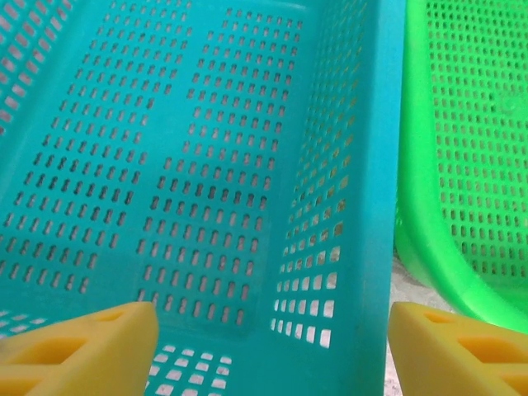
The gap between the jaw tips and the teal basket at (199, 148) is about 169 millimetres.
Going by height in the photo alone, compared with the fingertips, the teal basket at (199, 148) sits higher.
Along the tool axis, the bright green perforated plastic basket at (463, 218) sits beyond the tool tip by 134 millimetres.
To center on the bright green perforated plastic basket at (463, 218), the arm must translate right.
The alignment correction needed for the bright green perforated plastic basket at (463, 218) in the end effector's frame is 137 millimetres to the right and 40 millimetres down.
